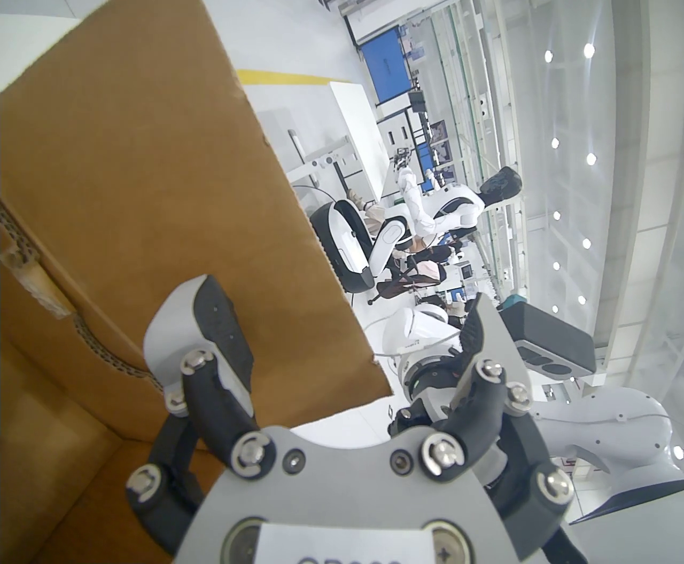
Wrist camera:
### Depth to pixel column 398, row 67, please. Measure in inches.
186 in.

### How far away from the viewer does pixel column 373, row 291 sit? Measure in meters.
2.86 m.

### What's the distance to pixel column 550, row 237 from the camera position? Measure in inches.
225 in.

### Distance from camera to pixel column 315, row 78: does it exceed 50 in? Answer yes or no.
Yes.

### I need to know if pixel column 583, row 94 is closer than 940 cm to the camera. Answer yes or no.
Yes.

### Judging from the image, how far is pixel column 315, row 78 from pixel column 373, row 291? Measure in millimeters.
2496 mm.

